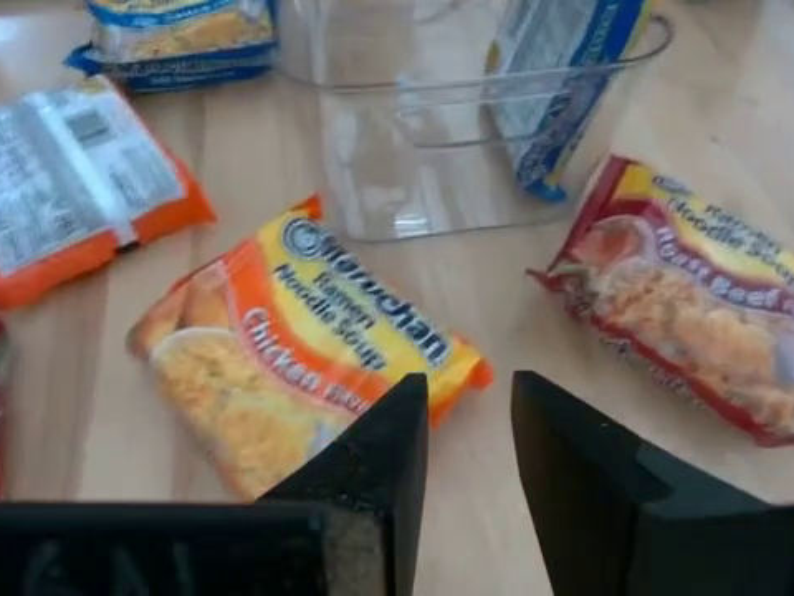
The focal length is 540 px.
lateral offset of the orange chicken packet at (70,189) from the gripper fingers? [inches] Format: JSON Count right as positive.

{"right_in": -7.4}

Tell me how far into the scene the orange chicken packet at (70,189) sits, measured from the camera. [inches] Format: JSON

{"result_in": 10.7}

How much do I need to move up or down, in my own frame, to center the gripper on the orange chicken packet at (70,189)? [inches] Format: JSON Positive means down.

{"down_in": -0.5}

